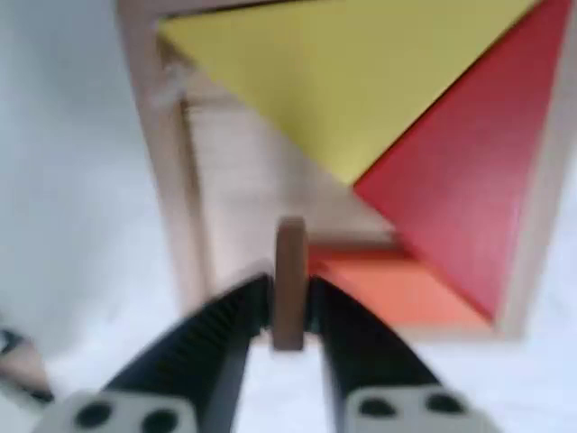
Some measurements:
Q1. Estimate how far from the lens the tray at (163, 163) is.
[A] 7.5 cm [B] 52.8 cm [C] 14.4 cm [D] 27.6 cm
A1. C

Q2. Where along the depth axis is the surface at (489, 151), counting from the camera?
[A] 13.4 cm [B] 23.9 cm [C] 42.7 cm
A2. A

Q3. Compute the depth of the surface at (54, 356) in camera coordinates.
[A] 9.0 cm [B] 19.6 cm
A3. B

Q4. How far from the surface at (283, 39) is the tray at (163, 163)?
[A] 10.0 cm [B] 5.9 cm
A4. B

